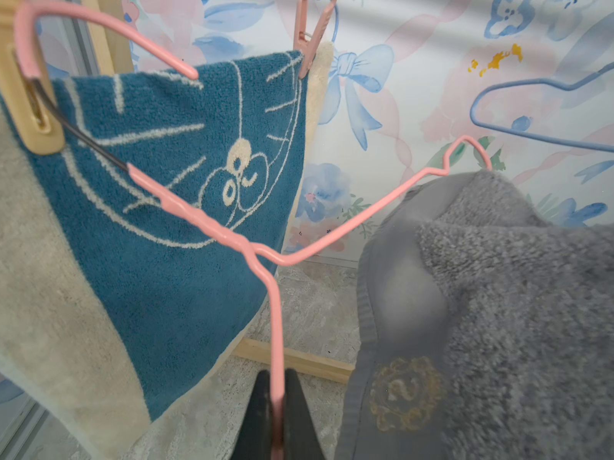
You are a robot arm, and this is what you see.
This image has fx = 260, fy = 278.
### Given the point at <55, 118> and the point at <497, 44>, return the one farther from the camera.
the point at <497, 44>

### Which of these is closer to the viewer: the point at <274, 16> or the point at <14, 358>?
the point at <14, 358>

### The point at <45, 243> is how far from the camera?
0.103 m

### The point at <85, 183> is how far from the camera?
0.109 m

